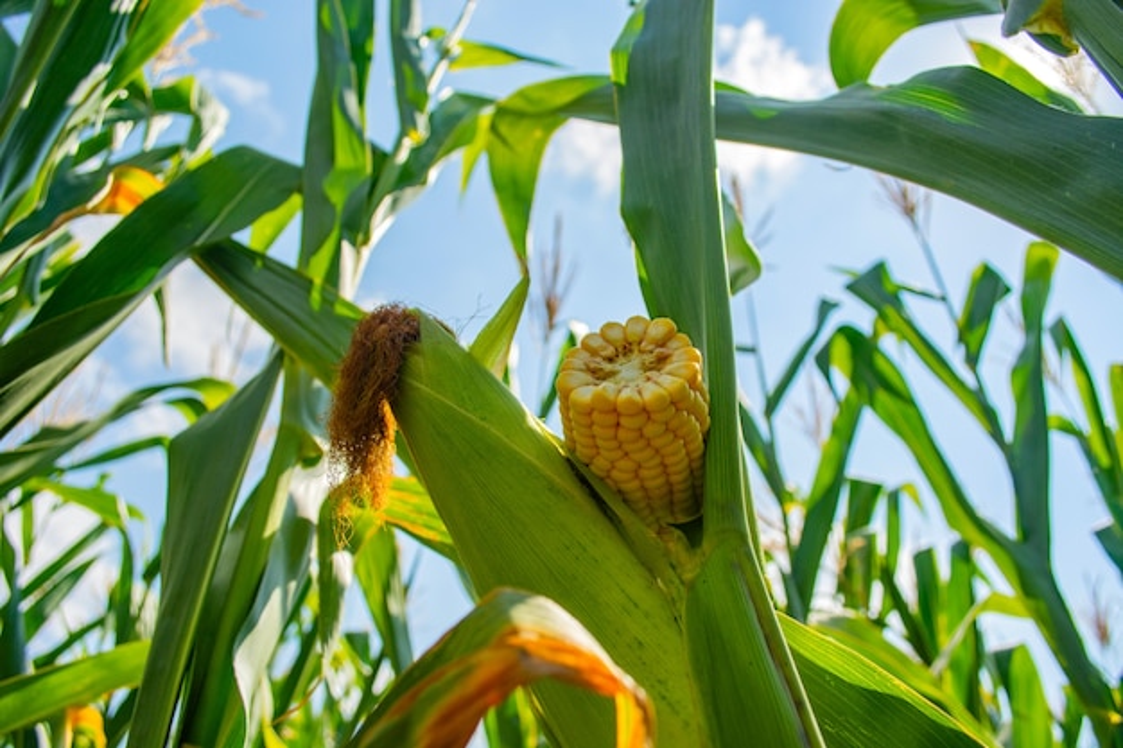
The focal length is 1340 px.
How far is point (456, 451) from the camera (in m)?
0.44
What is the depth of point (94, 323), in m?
0.57
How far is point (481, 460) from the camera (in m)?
0.43
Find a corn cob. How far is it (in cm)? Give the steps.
Pixel: (639, 415)
Edge pixels: (612, 323), (670, 522)
Apparent size = √((670 − 612)² + (522 − 323)²) = 207 px
Physical size ≈ 6.6 cm
Distance from the camera = focal length × physical size / apparent size = 1340 × 6.6 / 207 = 42.7 cm
